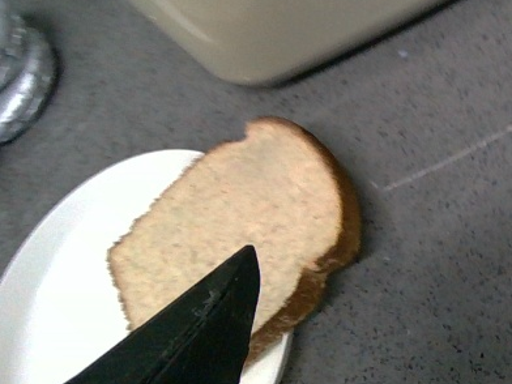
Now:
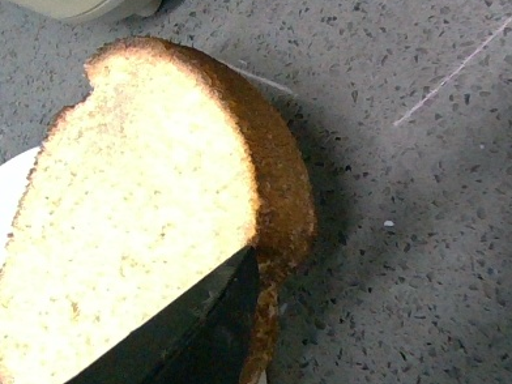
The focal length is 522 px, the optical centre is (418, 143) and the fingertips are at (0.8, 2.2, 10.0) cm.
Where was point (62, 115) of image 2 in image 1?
[221, 143]
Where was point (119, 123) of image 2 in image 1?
[258, 161]
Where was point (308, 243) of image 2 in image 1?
[352, 257]
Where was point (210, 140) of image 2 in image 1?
[317, 190]
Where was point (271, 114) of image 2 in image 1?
[350, 185]
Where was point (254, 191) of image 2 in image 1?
[339, 223]
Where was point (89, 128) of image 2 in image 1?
[237, 157]
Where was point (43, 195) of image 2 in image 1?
[190, 183]
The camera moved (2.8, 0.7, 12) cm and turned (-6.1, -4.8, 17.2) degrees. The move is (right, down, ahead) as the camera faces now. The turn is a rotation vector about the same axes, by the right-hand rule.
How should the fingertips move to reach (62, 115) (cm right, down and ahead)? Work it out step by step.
In image 1: (221, 143)
Lens distortion: small
With the camera's turn undone = (221, 143) rotated by (6.1, 4.8, -17.2) degrees = (269, 139)
Shift in x = 269 - 62 = 207 px
Pixels from centre = 269 - 418 = -149 px
Depth = (focal length × move right - pixels from centre × move ahead) / shift = (522 × 2.8 - (-149) × 12) / 207 = (1461.6 - (-1788)) / 207 = 3249.6 / 207 = 15.7 cm
Right of the camera ≈ -10.9 cm
Down from the camera ≈ -0.8 cm
From the fingertips = (right, down, depth) - fingertips = (-10.9, -0.8, 15.7) - (0.8, 2.2, 10.0) = (-11.7, -3.0, 5.7) cm
Between the fingers? no
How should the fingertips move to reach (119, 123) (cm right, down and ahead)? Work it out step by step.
In image 1: (258, 161)
Lens distortion: small
With the camera's turn undone = (258, 161) rotated by (6.1, 4.8, -17.2) degrees = (308, 145)
Shift in x = 308 - 119 = 189 px
Pixels from centre = 308 - 418 = -110 px
Depth = (focal length × move right - pixels from centre × move ahead) / shift = (522 × 2.8 - (-110) × 12) / 189 = (1461.6 - (-1320)) / 189 = 2781.6 / 189 = 14.7 cm
Right of the camera = (x - centre x) × depth / focal length = (119 - 418) × 14.7 / 522 = -8.4 cm
Down from the camera = (y - centre y) × depth / focal length = (123 - 143) × 14.7 / 522 = -0.6 cm
From the fingertips = (right, down, depth) - fingertips = (-8.4, -0.6, 14.7) - (0.8, 2.2, 10.0) = (-9.2, -2.8, 4.7) cm
Between the fingers? no
